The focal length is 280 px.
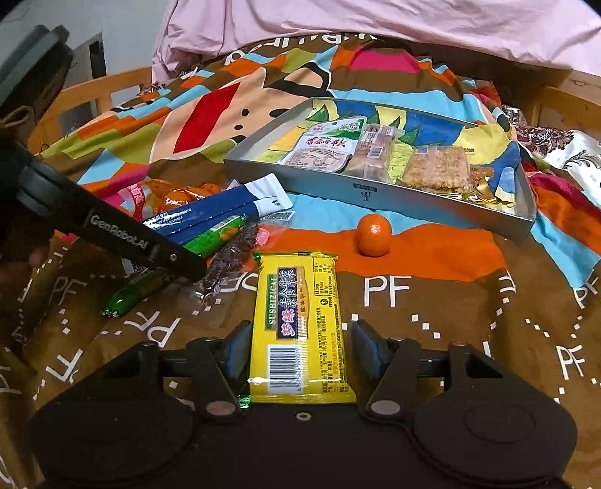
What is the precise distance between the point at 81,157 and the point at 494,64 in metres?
0.964

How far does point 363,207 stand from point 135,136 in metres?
0.345

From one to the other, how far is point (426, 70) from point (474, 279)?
0.495 m

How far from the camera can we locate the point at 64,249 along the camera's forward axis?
195 millimetres

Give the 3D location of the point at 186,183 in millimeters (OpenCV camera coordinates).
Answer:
(-145, -93, 316)

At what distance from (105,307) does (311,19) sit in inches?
29.88

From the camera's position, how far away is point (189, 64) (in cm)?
68.0

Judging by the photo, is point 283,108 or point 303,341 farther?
point 283,108

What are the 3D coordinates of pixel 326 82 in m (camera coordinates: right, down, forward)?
(0.043, -0.348, 0.477)

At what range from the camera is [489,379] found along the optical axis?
6.0 centimetres

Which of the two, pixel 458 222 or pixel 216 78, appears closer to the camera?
pixel 458 222

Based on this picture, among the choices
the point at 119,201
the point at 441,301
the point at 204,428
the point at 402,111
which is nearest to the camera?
the point at 204,428

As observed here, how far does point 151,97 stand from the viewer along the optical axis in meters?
0.527

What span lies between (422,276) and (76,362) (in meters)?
0.232

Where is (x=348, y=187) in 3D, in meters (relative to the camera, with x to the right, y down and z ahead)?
(0.042, -0.069, 0.267)

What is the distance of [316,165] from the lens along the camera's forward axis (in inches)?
12.80

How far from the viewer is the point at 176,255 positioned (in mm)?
147

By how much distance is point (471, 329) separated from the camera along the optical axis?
0.143 m

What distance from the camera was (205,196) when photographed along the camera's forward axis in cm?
26.0

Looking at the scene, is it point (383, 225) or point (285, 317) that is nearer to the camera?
point (285, 317)

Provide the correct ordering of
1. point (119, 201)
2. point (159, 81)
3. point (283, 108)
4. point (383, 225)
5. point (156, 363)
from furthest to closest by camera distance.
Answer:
1. point (159, 81)
2. point (283, 108)
3. point (119, 201)
4. point (383, 225)
5. point (156, 363)

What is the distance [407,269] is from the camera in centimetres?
19.4

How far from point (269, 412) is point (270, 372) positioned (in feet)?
0.209
